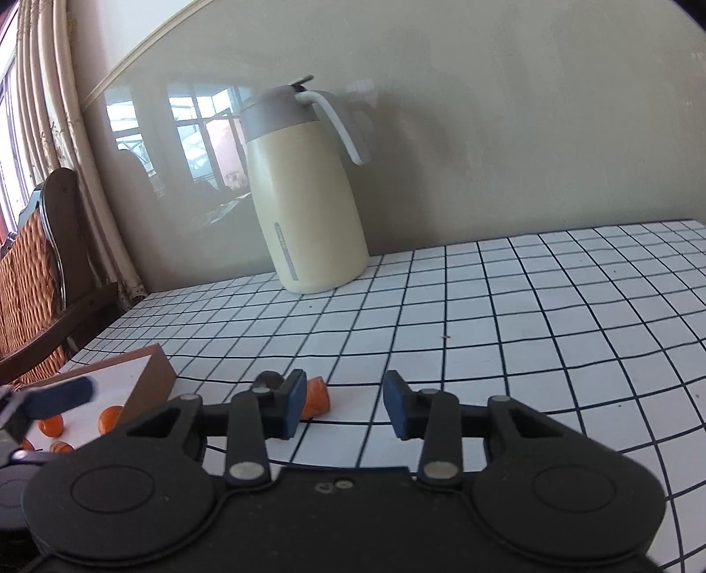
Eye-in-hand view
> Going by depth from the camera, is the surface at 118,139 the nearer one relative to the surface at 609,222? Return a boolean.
False
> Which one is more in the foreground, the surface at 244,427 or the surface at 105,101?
The surface at 244,427
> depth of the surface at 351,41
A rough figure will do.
0.38 meters
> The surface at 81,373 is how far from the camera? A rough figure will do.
0.32 meters
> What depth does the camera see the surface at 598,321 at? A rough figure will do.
0.23 meters
